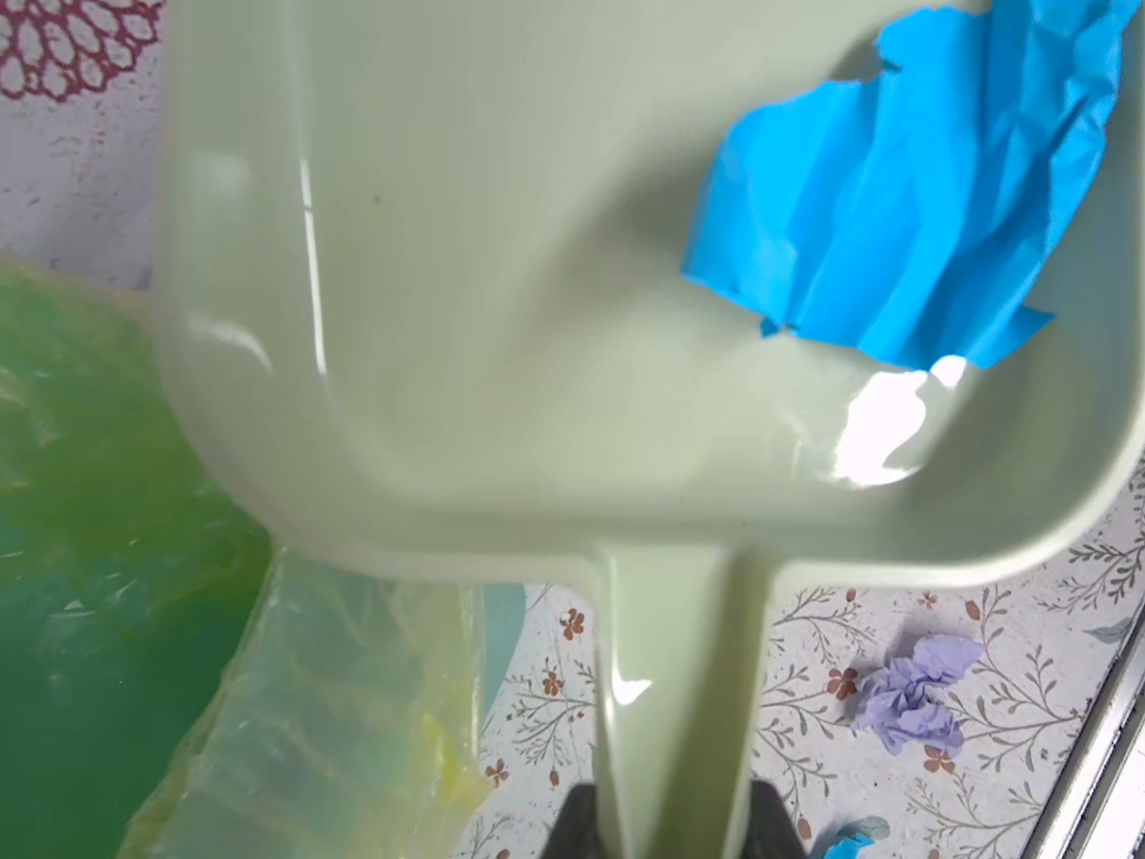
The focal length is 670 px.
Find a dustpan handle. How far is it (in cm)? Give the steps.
Position in the image: (684, 601)
Edge pixels: (597, 790), (747, 798)
Apparent size = √((747 − 597)² + (798 − 790)²) = 150 px
Physical size ≈ 1.8 cm
Distance = focal length × physical size / apparent size = 670 × 1.8 / 150 = 8.0 cm
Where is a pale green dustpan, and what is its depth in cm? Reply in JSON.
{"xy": [477, 37], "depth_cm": 9.7}
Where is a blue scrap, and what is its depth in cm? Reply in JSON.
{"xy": [891, 200], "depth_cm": 9.7}
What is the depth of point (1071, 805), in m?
0.37
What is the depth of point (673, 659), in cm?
8.1
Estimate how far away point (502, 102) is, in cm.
9.8
